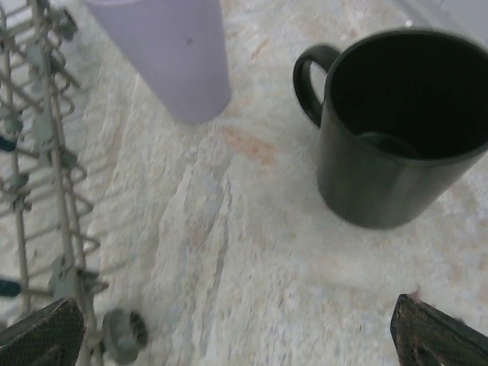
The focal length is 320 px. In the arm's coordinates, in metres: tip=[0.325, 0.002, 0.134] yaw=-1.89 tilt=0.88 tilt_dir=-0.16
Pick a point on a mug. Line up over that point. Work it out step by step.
Mug: at (398, 131)
Spot straight below the gripper: (272, 326)
Gap right in the image ≈ 0.099 m
Gap up in the image ≈ 0.128 m
Image right, in the arm's axes = (cos(yaw), sin(yaw)) = (cos(-1.89), sin(-1.89)) = (-0.314, -0.949)
Image up, in the arm's axes = (-sin(yaw), cos(yaw)) = (0.949, -0.314)
Move = gap right * image right + gap up * image up = 0.099 * (-0.314, -0.949) + 0.128 * (0.949, -0.314) = (0.090, -0.134) m
Target = tip + move = (0.325, 0.002) + (0.090, -0.134) = (0.415, -0.132) m
Distance to move = sqrt(0.090^2 + (-0.134)^2) = 0.161 m
Lined up to begin with (within 0.02 m)? 0.161 >= 0.02, so no
